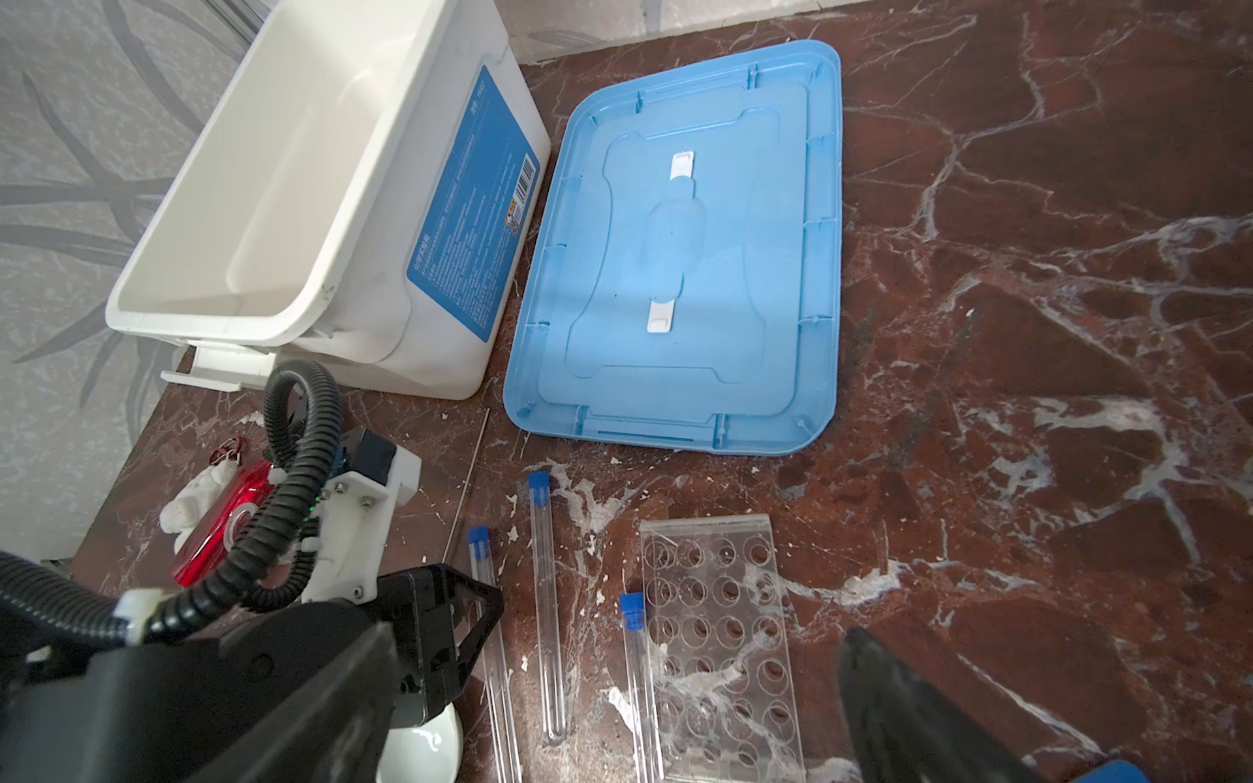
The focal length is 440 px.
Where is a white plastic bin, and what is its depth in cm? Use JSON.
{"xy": [333, 240], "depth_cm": 23.9}
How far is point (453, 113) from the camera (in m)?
0.322
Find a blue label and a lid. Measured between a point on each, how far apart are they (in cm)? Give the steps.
Blue label: pixel (467, 240), depth ≈ 35.1 cm
Lid: pixel (676, 340), depth ≈ 33.4 cm
Offset in the image plane ≈ 18.1 cm
Depth offset = 35.1 - 33.4 = 1.7 cm
Total distance = sqrt(offset in the image plane^2 + depth offset^2) = sqrt(18.1^2 + 1.7^2) = 18.2 cm
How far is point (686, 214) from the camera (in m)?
0.368
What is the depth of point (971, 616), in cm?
22.8
